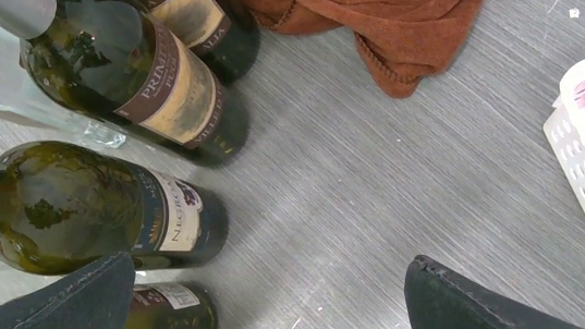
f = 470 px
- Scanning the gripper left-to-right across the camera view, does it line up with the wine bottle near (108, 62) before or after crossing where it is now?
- before
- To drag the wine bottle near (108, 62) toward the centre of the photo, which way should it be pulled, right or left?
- right
